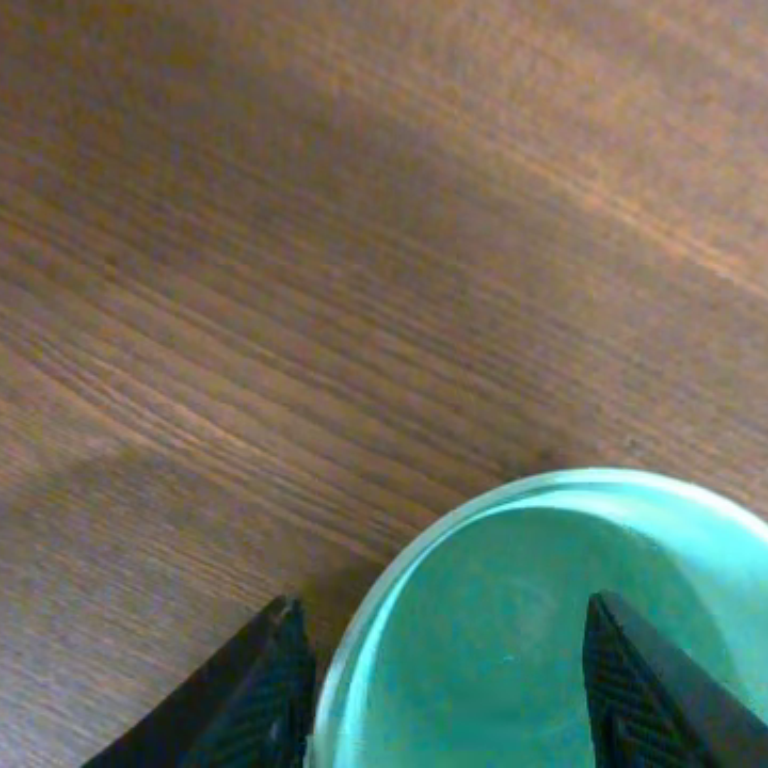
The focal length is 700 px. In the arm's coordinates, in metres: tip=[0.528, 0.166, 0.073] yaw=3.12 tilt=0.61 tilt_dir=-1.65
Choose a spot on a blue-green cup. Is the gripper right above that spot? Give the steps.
Blue-green cup: pixel (455, 685)
Going straight down, the gripper lands at: (438, 570)
Offset right in the image ≈ 0.005 m
Offset up in the image ≈ -0.028 m
Image right, in the arm's axes = (cos(yaw), sin(yaw)) = (cos(3.12), sin(3.12)) = (-1.000, 0.022)
Image up, in the arm's axes = (-sin(yaw), cos(yaw)) = (-0.022, -1.000)
Move = offset right × image right + offset up × image up = 0.005 × (-1.000, 0.022) + (-0.028) × (-0.022, -1.000) = (-0.004, 0.028) m
New position = tip + move = (0.528, 0.166) + (-0.004, 0.028) = (0.524, 0.194) m
Distance to move = √((-0.004)² + 0.028²) = 0.028 m
Lined up (within 0.02 m)? 0.028 ≥ 0.02, so no
